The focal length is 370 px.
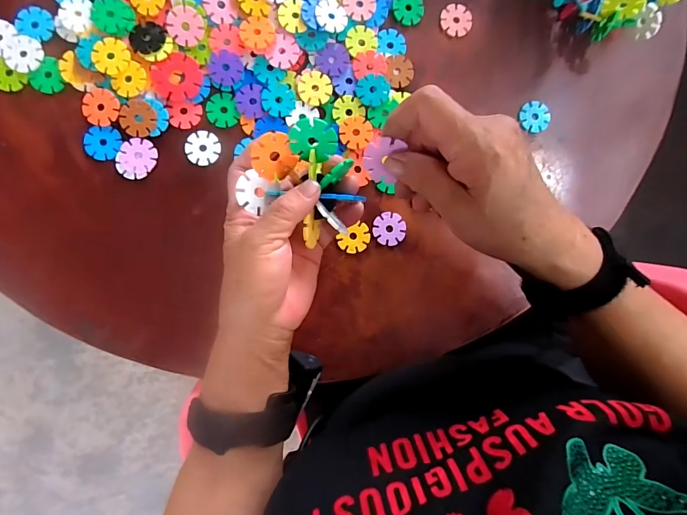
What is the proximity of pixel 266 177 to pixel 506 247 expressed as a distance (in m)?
0.159

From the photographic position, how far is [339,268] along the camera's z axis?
0.349 meters

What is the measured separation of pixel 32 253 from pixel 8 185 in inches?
2.51

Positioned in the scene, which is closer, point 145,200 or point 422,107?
point 422,107

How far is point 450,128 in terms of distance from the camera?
195 mm

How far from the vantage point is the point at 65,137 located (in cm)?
32.2

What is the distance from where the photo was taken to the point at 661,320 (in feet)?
0.764

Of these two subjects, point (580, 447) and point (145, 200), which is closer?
point (580, 447)

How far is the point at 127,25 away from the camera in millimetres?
322

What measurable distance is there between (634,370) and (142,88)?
17.40 inches

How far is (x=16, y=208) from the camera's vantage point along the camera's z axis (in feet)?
1.036

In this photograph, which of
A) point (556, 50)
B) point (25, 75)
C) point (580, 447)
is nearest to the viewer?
point (580, 447)

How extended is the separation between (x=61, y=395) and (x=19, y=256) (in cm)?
68.3

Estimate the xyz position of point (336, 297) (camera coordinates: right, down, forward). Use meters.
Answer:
(-0.008, 0.038, 0.346)

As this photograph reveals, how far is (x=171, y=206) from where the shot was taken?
33.4 cm

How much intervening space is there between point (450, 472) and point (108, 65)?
409mm

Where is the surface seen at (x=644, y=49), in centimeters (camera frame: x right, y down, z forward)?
(31.2, -21.6, 38.5)

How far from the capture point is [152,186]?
1.095ft

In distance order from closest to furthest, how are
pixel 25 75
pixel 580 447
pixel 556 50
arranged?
pixel 580 447 < pixel 25 75 < pixel 556 50

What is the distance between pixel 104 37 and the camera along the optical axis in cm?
31.9

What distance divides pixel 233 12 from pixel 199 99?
3.38 inches

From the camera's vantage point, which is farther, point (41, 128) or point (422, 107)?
point (41, 128)

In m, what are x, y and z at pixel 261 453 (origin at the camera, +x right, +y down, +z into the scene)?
(-0.057, 0.134, 0.254)
